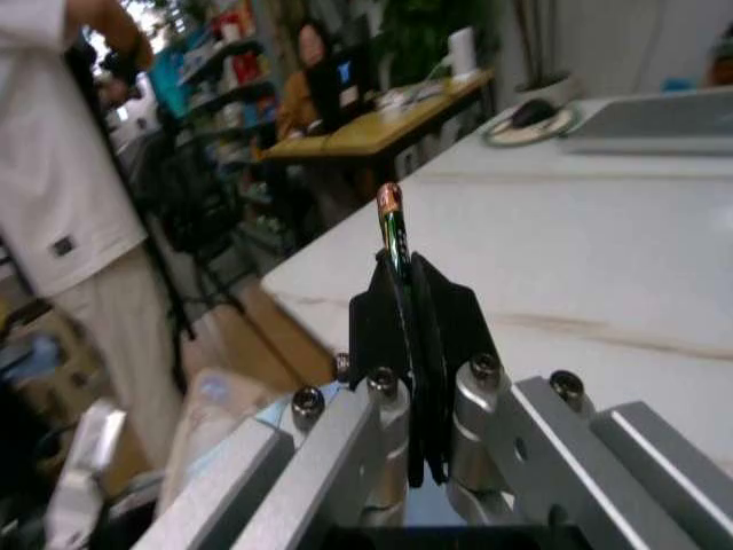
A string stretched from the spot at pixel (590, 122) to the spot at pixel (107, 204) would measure 119.0 centimeters.
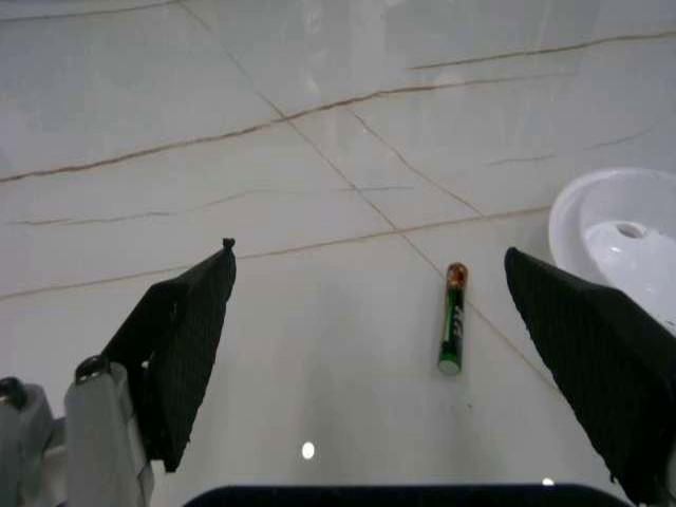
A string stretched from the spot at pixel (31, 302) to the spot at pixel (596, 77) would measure 38.6 centimeters.
